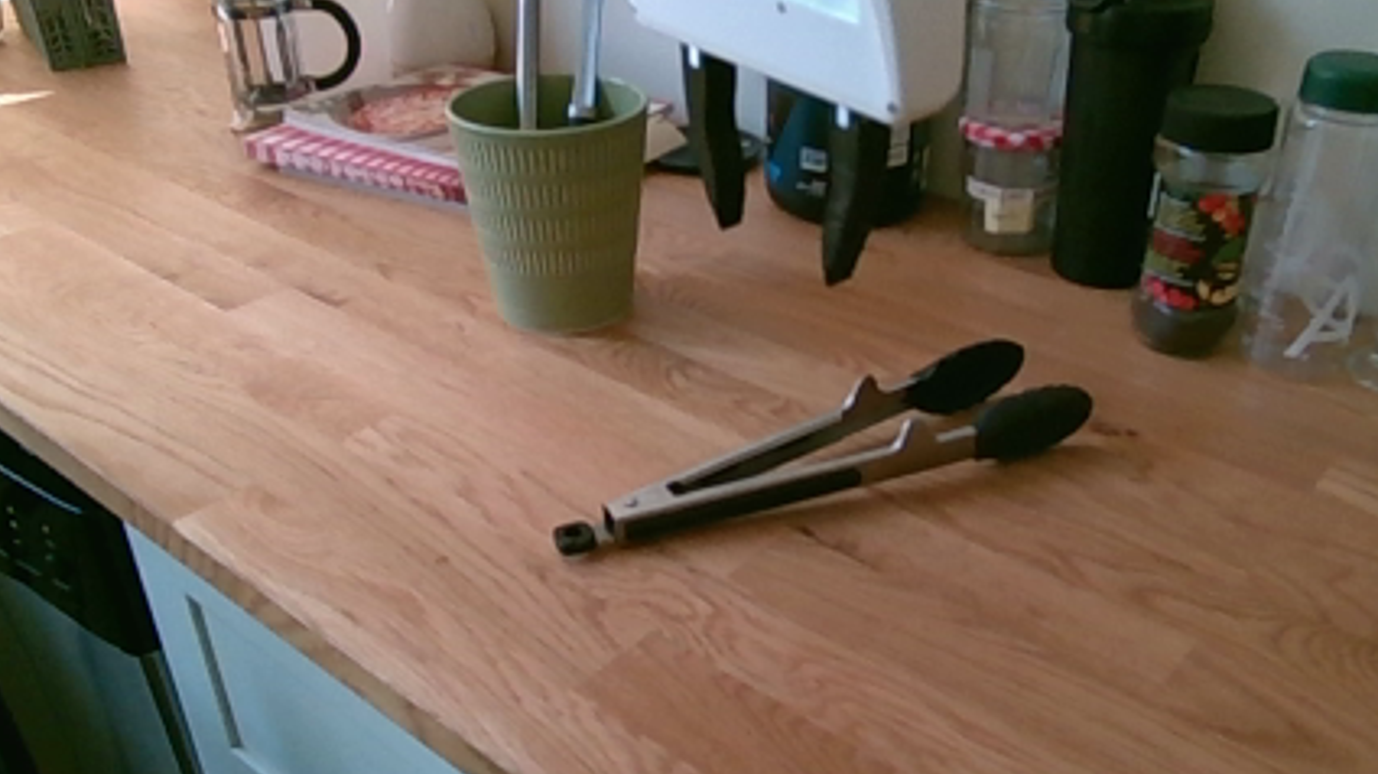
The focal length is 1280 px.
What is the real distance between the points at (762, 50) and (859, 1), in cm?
7.2
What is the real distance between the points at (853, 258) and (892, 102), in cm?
10.7
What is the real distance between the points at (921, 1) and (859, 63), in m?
0.038
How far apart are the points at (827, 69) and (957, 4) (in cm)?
6.3
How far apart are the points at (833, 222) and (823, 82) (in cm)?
6.9
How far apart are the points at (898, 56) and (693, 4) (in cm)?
14.0
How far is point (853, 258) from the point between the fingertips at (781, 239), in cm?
4.8
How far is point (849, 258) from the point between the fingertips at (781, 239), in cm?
4.8
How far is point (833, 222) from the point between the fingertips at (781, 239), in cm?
6.0
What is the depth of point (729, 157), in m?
0.670
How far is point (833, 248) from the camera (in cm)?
61.7
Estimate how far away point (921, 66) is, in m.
0.531
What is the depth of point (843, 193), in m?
0.597
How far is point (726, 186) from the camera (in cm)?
67.7
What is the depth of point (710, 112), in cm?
65.2
